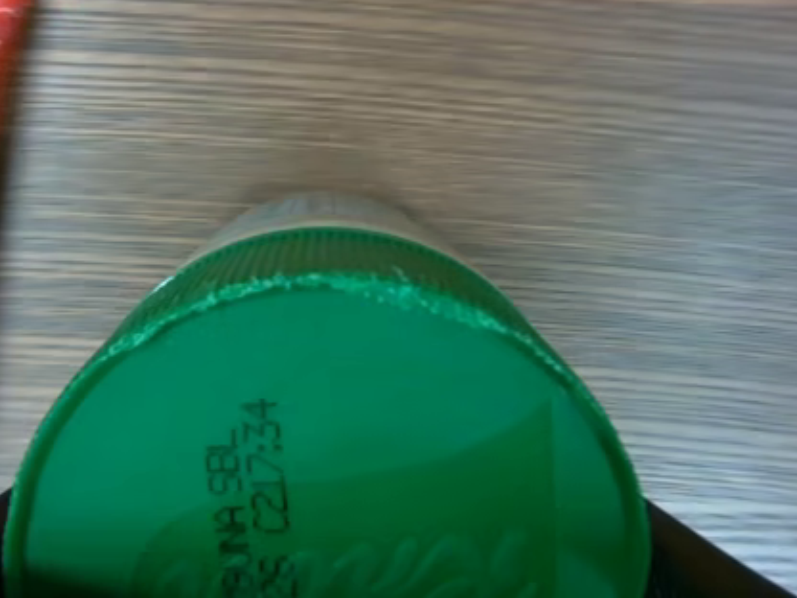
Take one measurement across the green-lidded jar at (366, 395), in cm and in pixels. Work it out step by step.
True size ~ 5.1 cm
Opposite edges: (62, 395), (591, 395)
Apparent size = 591 - 62 = 529 px
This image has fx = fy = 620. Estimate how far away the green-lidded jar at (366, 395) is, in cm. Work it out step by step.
Distance from the camera = focal length * true size / apparent size = 620 * 5.1 / 529 = 6.0 cm
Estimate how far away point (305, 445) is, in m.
0.059
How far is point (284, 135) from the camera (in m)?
0.137
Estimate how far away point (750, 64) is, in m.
0.136
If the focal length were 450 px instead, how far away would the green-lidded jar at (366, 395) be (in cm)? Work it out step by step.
Distance from the camera = focal length * true size / apparent size = 450 * 5.1 / 529 = 4.3 cm
